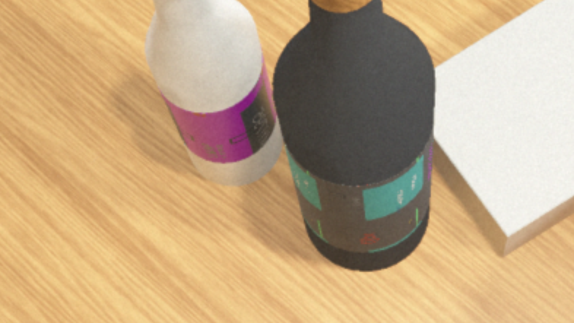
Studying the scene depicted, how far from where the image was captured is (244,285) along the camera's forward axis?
0.749 m

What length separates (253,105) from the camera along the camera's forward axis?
685mm

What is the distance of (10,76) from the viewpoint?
0.815 metres

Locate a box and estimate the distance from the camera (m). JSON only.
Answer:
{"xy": [542, 122], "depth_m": 0.724}

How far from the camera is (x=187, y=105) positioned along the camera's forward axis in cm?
66.1

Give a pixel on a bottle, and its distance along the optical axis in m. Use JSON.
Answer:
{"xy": [355, 108], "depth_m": 0.550}

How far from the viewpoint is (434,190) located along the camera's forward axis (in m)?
0.760

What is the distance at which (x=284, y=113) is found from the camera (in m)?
0.578

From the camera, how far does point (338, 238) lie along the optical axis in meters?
0.694

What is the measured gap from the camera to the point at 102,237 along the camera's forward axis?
0.769 m
